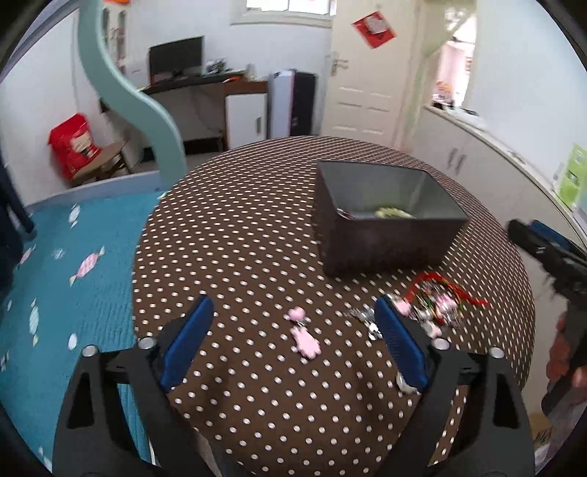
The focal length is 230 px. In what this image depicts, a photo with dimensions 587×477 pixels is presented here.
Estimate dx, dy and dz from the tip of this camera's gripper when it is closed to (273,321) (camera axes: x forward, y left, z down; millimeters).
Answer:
(37, 15, 31)

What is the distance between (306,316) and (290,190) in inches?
7.13

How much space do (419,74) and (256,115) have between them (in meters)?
1.80

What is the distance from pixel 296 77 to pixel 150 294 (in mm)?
1693

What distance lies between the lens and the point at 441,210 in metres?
0.21

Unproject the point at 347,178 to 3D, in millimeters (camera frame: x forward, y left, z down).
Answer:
(238, -59, -65)

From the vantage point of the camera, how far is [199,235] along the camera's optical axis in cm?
22.8

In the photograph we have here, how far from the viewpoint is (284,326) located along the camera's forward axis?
16.5cm

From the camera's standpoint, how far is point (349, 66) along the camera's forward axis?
5.186 feet

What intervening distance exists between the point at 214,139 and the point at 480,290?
232.1 centimetres

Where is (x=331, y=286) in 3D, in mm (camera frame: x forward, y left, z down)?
(196, -34, 44)

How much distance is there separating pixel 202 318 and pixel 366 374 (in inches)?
4.88

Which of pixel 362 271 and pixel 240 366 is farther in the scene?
pixel 362 271

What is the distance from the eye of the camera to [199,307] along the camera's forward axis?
0.301 ft

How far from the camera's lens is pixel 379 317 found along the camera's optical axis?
10.0 cm

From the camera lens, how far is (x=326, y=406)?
0.12 metres

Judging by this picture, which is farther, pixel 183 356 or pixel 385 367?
pixel 385 367

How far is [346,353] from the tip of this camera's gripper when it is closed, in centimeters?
7.0

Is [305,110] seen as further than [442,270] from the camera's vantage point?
Yes

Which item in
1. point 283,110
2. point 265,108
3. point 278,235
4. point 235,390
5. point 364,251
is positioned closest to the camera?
point 235,390

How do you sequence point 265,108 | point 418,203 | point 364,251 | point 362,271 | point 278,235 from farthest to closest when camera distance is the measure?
1. point 265,108
2. point 418,203
3. point 278,235
4. point 362,271
5. point 364,251

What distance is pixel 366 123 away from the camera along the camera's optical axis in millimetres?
2019

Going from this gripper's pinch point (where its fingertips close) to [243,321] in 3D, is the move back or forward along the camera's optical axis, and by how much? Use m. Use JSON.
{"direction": "forward", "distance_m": 0.034}

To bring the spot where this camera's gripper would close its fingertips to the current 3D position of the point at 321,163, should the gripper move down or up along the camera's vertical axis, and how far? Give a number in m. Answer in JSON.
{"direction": "up", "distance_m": 0.110}

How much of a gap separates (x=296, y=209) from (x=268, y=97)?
1593 mm

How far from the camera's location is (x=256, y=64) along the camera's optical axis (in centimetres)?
155.0

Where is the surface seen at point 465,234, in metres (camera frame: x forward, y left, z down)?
(0.262, -0.253, -0.003)
